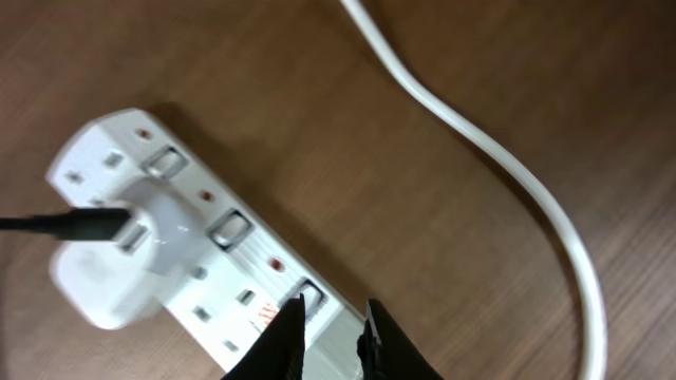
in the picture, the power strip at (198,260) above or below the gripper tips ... above
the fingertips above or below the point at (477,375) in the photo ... above
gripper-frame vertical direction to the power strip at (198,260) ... down
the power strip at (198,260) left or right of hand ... left
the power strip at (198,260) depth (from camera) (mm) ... 176
